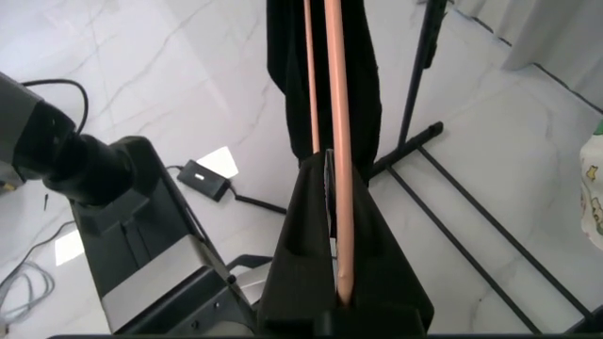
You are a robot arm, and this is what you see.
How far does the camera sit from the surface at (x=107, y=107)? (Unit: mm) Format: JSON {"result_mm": 1548}
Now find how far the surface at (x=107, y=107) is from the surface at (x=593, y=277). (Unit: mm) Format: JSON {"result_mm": 2072}
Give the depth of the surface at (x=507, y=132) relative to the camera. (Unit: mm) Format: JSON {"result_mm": 1126}
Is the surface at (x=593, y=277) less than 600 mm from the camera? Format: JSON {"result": false}
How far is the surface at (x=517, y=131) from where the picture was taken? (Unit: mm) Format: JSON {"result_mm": 1120}
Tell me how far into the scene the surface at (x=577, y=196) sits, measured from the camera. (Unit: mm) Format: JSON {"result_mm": 988}
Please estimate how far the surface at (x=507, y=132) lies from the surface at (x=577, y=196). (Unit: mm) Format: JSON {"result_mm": 302}
